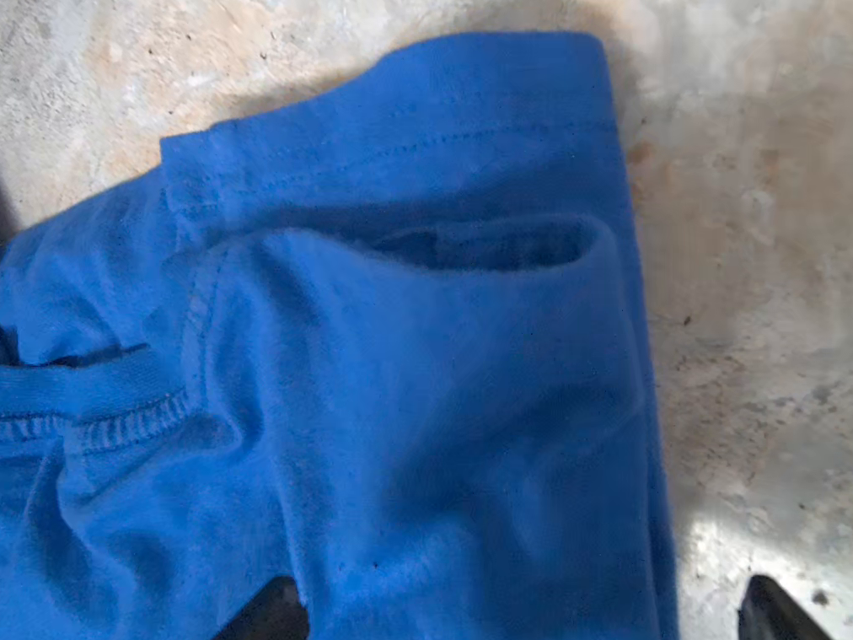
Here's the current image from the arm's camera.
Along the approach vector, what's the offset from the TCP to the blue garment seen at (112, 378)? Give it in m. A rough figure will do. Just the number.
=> 0.09
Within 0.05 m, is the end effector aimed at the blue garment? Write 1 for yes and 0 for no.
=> 0
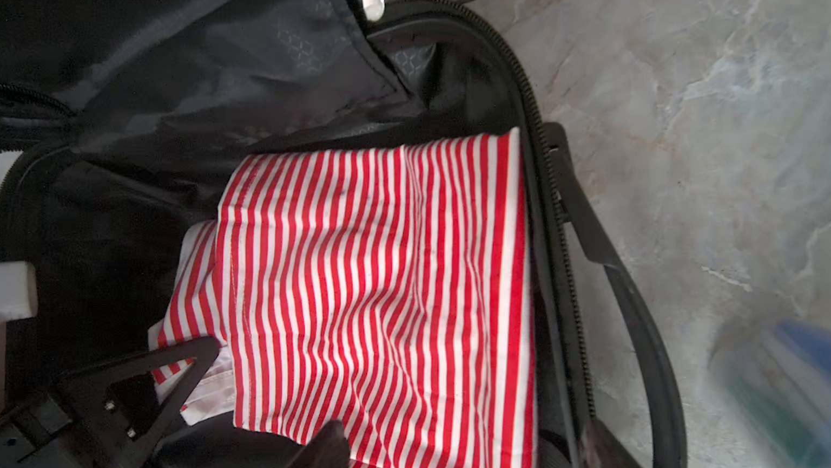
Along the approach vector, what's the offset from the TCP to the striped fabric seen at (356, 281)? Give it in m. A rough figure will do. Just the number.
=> 0.13
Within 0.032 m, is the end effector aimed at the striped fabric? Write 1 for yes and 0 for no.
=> 0
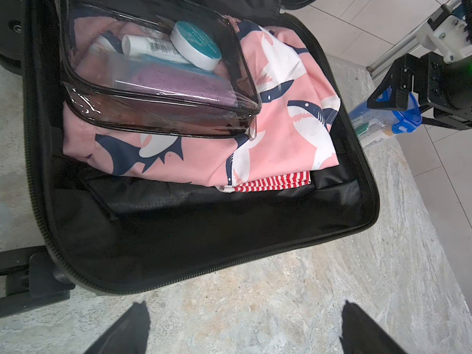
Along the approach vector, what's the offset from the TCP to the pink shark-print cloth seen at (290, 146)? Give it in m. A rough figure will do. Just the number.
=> 0.22
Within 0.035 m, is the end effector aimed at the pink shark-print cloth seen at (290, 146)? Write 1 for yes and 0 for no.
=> 0
